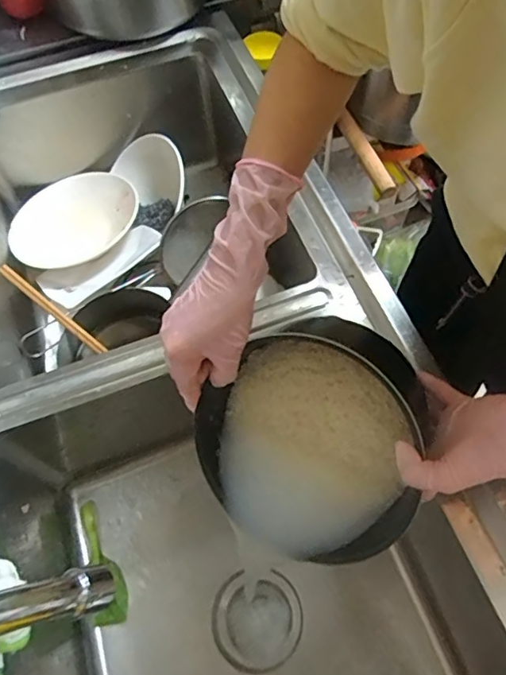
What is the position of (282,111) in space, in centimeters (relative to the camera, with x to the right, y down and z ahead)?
(2.3, -17.5, 40.0)

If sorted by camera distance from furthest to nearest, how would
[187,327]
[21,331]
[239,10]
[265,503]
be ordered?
[239,10], [21,331], [265,503], [187,327]

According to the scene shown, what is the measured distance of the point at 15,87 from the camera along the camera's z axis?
33.55 inches

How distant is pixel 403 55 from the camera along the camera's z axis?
0.310 metres

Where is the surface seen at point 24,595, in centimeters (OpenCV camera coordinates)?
(-10.4, 11.7, 25.5)

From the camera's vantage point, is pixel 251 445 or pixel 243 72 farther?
pixel 243 72

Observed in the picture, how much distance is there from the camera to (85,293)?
885mm

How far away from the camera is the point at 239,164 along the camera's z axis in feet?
1.383

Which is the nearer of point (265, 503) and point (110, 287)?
point (265, 503)

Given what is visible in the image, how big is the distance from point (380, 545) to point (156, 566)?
1.284 ft

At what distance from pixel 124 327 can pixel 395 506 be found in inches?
20.66

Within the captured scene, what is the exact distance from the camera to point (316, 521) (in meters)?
0.508

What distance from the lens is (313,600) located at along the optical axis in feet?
2.348

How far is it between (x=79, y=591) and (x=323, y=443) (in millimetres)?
281

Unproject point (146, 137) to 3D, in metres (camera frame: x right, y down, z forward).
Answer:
(-0.193, -0.363, 0.947)

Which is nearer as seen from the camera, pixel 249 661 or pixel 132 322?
pixel 249 661

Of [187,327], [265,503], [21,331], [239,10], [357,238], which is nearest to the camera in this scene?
[187,327]

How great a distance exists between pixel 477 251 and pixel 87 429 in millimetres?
483

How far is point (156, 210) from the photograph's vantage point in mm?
941

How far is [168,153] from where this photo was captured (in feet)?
3.066

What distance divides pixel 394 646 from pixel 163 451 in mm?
387

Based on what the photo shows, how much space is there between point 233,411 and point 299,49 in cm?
32.8

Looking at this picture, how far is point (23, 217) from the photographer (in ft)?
3.043
